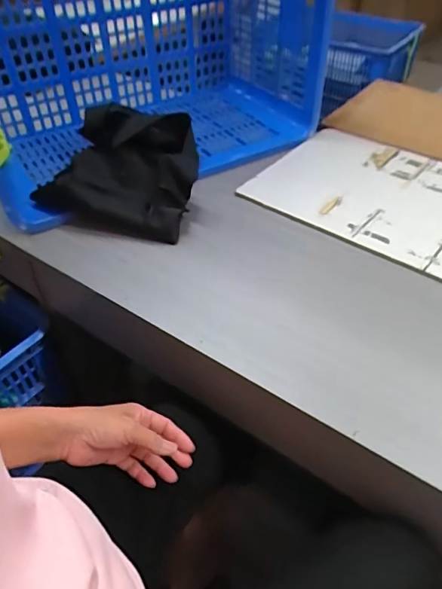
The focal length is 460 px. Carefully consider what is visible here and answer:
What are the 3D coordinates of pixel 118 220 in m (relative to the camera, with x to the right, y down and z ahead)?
(-0.157, -0.113, 0.702)

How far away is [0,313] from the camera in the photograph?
0.871m

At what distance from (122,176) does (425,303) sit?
48.1 cm

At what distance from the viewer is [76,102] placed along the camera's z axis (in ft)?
3.052

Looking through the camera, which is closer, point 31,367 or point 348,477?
point 348,477

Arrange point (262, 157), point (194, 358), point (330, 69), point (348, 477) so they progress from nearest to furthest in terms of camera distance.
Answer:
point (348, 477)
point (194, 358)
point (262, 157)
point (330, 69)

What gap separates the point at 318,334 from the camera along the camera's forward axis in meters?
0.580

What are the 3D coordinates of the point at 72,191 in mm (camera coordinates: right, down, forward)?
(-227, -158, 708)

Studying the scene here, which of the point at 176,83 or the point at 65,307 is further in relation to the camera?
the point at 176,83

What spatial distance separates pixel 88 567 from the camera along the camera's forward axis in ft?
1.086

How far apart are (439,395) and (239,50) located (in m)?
0.832

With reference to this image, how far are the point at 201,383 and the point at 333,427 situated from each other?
0.600 feet

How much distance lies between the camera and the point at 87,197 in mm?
699

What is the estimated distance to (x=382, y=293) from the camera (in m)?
0.624

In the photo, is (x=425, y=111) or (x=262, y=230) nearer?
(x=262, y=230)

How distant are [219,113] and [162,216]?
402 millimetres

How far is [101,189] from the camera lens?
2.284 ft

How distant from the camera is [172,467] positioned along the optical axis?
55.2 centimetres

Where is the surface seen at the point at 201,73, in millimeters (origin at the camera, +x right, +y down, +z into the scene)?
(-42, -487, 1015)

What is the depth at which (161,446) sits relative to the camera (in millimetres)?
520

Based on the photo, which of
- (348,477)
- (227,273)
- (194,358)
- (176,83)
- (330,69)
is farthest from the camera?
(330,69)

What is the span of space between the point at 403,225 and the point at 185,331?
0.387m

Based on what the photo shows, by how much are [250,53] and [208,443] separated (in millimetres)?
793
